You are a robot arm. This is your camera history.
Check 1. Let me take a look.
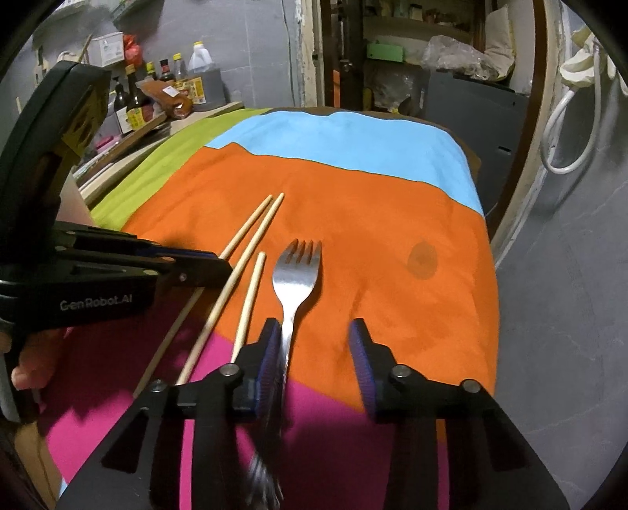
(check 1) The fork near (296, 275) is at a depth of 14 cm.
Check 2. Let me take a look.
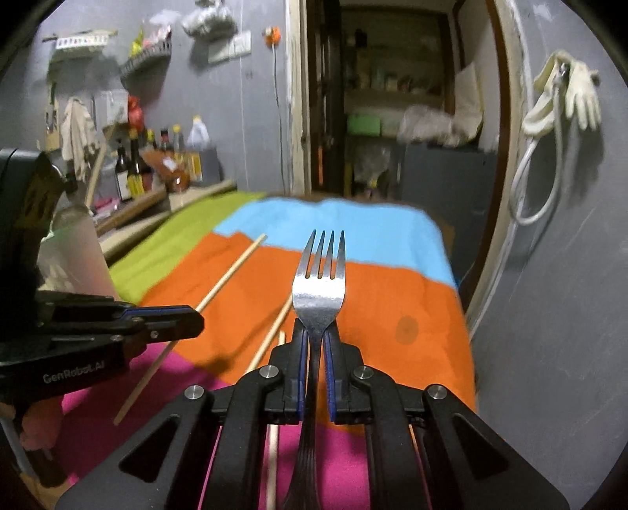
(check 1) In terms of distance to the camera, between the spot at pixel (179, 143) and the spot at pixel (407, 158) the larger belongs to the spot at pixel (179, 143).
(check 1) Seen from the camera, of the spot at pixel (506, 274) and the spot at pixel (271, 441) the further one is the spot at pixel (506, 274).
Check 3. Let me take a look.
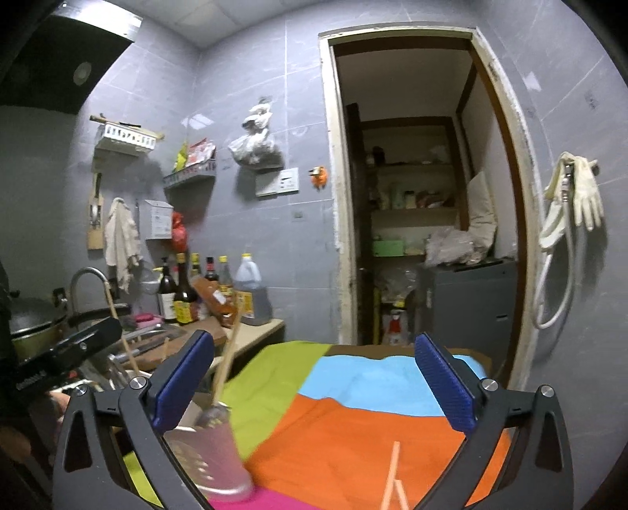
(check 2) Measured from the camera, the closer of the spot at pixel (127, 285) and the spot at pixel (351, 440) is the spot at pixel (351, 440).
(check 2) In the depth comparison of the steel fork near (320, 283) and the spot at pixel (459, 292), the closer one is the steel fork near (320, 283).
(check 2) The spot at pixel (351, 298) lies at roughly 24 cm from the camera.
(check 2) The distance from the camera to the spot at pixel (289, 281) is 27 cm.
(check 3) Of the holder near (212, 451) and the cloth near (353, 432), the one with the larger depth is the cloth.
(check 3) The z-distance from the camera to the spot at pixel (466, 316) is 97 cm.
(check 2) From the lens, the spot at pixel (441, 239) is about 35 cm away.
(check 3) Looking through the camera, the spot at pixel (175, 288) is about 83 cm away.
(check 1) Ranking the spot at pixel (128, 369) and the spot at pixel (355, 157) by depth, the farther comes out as the spot at pixel (355, 157).
